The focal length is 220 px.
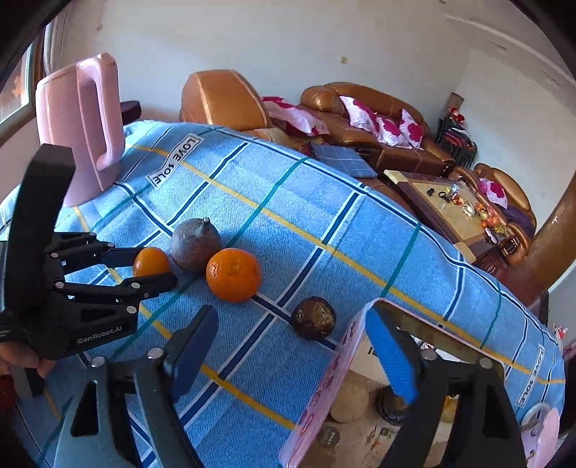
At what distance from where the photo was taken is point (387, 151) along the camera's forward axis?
177.1 cm

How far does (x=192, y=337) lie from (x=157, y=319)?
110mm

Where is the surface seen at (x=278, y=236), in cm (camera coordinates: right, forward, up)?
(-1.2, 22.5, 1.1)

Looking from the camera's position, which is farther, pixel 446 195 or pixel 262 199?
pixel 446 195

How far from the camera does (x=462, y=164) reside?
8.435ft

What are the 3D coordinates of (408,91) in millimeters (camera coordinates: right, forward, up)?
(1694, 2241, 2245)

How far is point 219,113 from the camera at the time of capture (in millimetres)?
780

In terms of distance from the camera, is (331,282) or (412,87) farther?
(412,87)

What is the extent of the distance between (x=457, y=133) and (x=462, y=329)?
3744mm

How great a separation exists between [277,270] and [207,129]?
0.24 metres

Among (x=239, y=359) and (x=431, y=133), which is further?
(x=431, y=133)

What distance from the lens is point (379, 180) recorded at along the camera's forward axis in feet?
4.06

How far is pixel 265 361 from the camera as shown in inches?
6.20

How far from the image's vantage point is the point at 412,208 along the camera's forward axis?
43.95 inches

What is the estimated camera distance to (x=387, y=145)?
6.051 feet

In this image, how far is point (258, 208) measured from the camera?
23.5 cm

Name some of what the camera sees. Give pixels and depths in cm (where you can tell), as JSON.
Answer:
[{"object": "pink kettle", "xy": [85, 119]}, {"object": "pink cup", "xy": [540, 428]}, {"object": "pink tin box", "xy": [324, 392], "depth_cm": 12.3}]

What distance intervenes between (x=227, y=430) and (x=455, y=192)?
172.0 centimetres
